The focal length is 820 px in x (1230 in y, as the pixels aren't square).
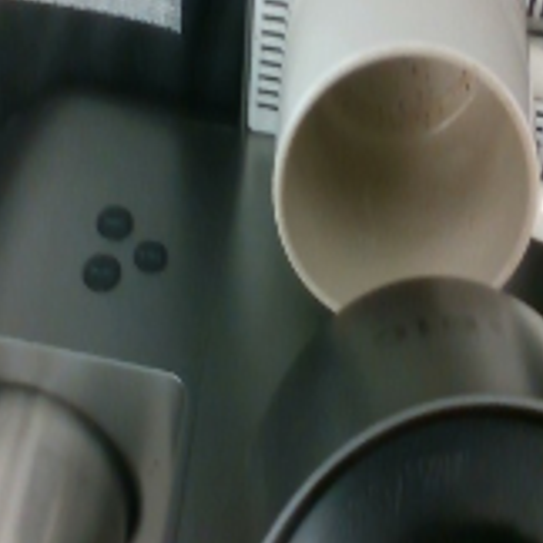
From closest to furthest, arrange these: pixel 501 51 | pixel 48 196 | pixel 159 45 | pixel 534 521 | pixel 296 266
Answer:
1. pixel 534 521
2. pixel 501 51
3. pixel 296 266
4. pixel 48 196
5. pixel 159 45

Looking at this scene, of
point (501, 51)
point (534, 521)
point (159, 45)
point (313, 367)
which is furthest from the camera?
point (159, 45)

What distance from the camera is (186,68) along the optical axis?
1.382ft

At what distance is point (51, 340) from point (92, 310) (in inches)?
0.75

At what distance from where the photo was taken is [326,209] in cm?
35.2

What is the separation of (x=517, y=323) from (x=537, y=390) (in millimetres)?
22

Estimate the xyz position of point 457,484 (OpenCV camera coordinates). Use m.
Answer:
(0.038, 0.029, 0.173)

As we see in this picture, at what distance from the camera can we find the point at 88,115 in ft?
1.347

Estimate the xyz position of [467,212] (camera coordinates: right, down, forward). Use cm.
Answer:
(8.1, -1.6, 34.4)

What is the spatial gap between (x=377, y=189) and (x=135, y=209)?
11.0 cm

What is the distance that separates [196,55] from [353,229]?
0.374 ft

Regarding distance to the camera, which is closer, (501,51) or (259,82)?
(501,51)

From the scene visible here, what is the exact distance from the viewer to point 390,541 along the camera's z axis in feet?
0.572

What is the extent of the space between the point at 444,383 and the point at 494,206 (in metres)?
0.163

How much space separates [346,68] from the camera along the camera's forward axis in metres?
0.279

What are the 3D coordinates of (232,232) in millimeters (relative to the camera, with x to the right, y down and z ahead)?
(-18, -12, 373)

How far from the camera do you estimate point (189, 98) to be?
42.5cm

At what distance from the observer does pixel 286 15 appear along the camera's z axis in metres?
0.376

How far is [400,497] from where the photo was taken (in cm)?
17.4

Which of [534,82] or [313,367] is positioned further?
[534,82]

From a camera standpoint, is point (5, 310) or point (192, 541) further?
point (5, 310)

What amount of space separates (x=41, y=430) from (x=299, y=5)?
159 millimetres

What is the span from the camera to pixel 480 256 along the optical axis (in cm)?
32.8
